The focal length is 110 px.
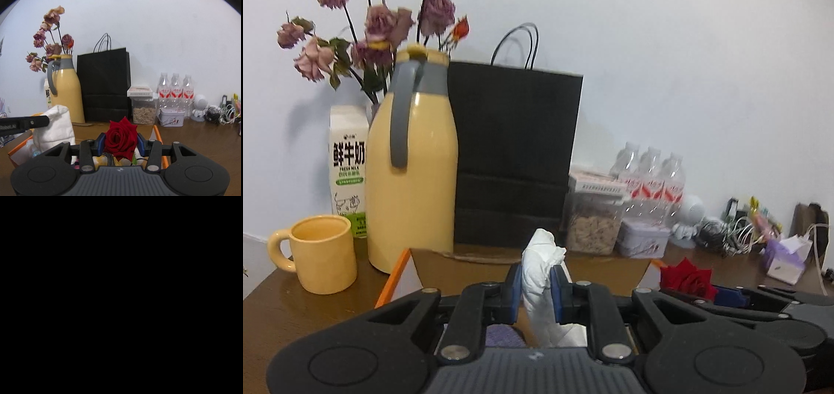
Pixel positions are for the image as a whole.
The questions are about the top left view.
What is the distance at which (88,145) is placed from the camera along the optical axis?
0.09 m

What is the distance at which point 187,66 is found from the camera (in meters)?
0.47

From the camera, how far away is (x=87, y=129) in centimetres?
33.3

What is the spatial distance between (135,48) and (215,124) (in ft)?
1.82

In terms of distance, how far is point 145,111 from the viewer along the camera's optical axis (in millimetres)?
448

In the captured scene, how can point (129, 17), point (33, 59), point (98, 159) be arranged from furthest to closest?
1. point (129, 17)
2. point (33, 59)
3. point (98, 159)

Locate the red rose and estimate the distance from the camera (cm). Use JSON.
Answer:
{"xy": [120, 140], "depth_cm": 12.2}

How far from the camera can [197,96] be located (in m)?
0.46

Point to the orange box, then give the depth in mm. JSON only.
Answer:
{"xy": [159, 135], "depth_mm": 237}

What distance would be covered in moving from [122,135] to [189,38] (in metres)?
0.61

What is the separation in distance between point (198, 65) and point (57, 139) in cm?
65.5

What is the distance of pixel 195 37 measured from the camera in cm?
40.6

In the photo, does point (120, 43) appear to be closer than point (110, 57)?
No

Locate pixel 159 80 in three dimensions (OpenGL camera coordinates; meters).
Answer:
(0.192, 0.139, -0.523)

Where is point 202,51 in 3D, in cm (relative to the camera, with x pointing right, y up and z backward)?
(43.8, 30.4, -42.1)

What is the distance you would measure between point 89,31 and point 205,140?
77.0cm

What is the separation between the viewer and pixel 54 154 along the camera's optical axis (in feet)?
0.24

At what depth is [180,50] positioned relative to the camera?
1.490ft
